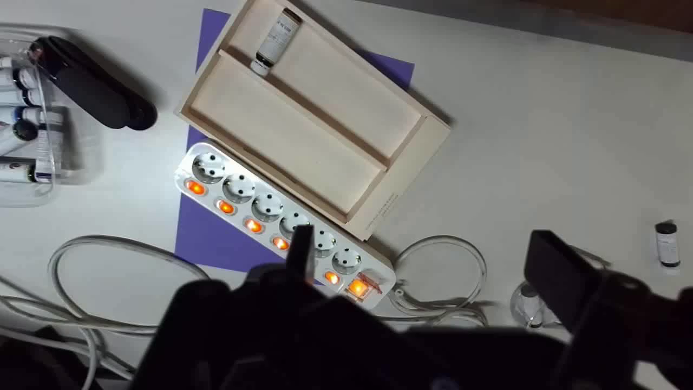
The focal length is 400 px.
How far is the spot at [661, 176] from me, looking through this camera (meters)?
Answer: 0.562
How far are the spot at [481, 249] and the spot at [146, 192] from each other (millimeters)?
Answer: 472
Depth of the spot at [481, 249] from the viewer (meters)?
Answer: 0.582
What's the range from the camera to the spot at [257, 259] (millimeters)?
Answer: 562
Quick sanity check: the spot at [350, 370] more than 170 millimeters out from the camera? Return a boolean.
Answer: false
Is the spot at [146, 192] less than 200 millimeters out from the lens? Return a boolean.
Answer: false
